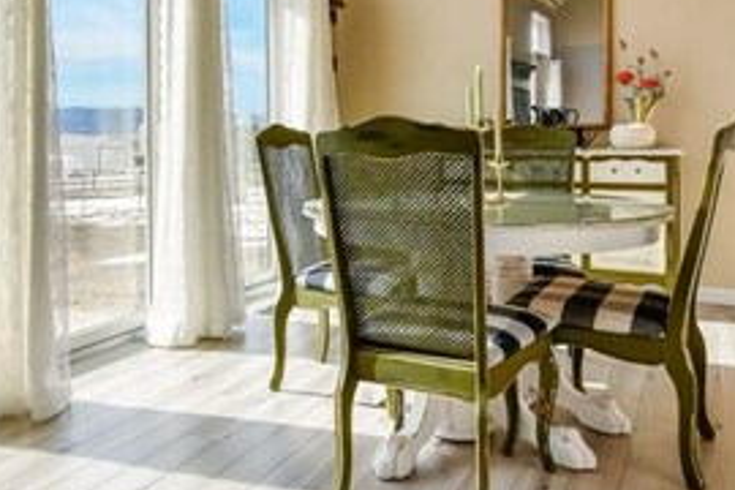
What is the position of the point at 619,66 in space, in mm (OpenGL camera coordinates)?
(1447, 1054, -4769)

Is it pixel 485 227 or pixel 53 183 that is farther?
pixel 53 183

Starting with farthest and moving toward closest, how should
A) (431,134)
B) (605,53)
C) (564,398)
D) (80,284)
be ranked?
(605,53) → (80,284) → (564,398) → (431,134)

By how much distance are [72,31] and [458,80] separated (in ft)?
8.62

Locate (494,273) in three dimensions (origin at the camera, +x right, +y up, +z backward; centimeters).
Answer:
(41, -8, -277)

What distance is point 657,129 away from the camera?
4.75 metres

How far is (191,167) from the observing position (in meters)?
3.63

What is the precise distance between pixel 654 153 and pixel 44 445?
3.31m

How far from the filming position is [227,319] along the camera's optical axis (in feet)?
12.7

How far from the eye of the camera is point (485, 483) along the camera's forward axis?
79.4 inches

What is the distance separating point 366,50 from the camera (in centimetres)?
535

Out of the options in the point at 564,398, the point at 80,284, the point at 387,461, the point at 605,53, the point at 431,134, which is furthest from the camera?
the point at 605,53

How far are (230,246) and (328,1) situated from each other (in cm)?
178

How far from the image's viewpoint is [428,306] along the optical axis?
6.70ft

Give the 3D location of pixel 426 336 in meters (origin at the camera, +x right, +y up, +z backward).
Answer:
(0.14, -0.21, -2.08)

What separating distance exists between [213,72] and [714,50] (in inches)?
110

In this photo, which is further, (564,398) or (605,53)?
(605,53)

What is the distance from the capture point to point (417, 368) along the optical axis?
2.10 meters

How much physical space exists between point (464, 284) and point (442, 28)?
138 inches

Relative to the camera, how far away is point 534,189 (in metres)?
3.46

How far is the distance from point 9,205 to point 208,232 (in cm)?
115

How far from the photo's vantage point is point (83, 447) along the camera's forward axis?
260 centimetres

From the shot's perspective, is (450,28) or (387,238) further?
(450,28)
